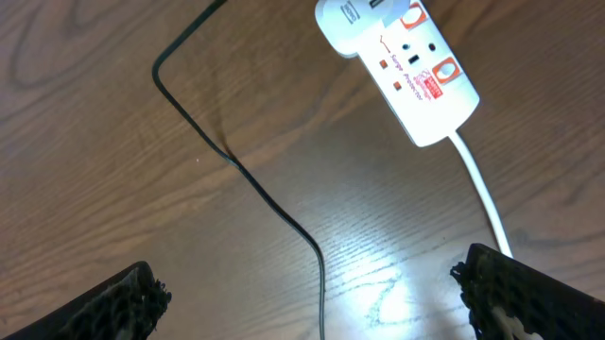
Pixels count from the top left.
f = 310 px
- end effector approach offset of the white adaptor @ (404, 43): 21 cm
- the white adaptor @ (404, 43) lateral offset from jaws: 9 cm to the right
- wrist image vertical delta from the gripper axis to the white adaptor @ (404, 43): 6 cm up
